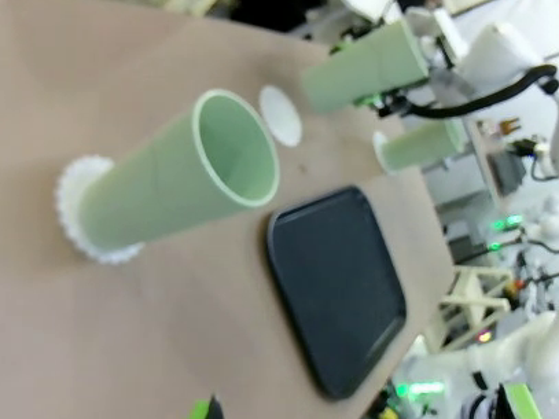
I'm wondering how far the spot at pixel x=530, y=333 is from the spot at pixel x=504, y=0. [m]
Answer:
About 2.539 metres, straight-line.
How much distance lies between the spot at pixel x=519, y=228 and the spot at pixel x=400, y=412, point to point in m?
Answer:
Around 1.854 metres, point to point.
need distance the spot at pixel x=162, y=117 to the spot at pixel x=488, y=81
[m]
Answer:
I'd say 0.488 metres.
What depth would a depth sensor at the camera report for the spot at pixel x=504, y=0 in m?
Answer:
The spot at pixel x=504, y=0 sits about 2.760 metres away.
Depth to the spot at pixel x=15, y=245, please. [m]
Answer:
I'd estimate 0.350 metres.
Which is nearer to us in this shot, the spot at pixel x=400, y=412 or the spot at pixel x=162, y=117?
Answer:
The spot at pixel x=162, y=117, it seems.
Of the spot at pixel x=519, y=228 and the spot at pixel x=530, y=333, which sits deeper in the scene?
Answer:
That's the spot at pixel x=519, y=228.
